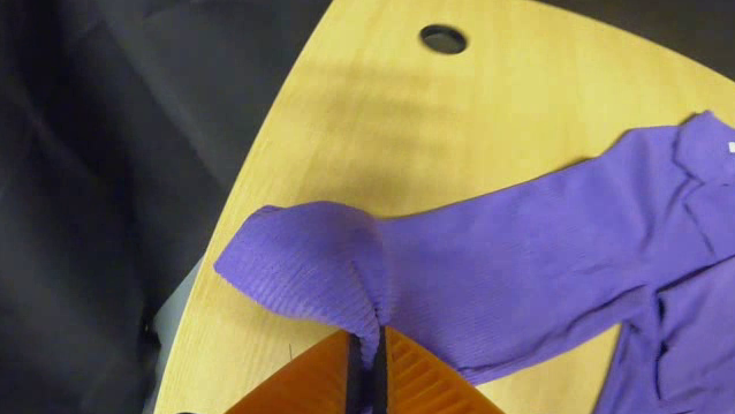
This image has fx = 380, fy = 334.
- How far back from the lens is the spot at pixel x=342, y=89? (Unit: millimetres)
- 314 mm
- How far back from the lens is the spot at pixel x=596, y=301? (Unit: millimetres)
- 231 mm
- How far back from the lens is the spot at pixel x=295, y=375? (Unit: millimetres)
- 107 mm
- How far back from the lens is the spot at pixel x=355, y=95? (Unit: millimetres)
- 311 mm
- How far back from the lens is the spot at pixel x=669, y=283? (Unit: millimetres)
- 226 mm
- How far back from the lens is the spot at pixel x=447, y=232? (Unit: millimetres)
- 257 mm
